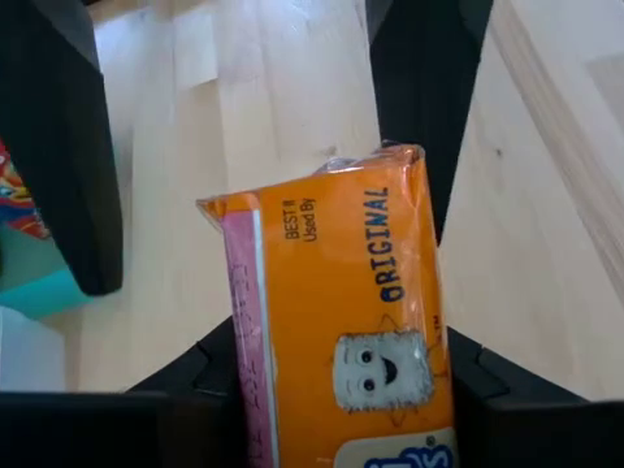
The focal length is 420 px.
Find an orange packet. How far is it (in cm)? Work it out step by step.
Location: (346, 372)
Edges: (236, 331), (439, 304)
Apparent span = √((439 − 236)² + (331 − 304)²) = 205 px
Actual span ≈ 3.2 cm
Distance from the camera = focal length × actual span ÷ apparent span = 420 × 3.2 ÷ 205 = 6.6 cm
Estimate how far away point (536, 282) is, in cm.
26.1
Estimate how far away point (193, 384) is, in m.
0.06
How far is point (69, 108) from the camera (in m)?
0.07
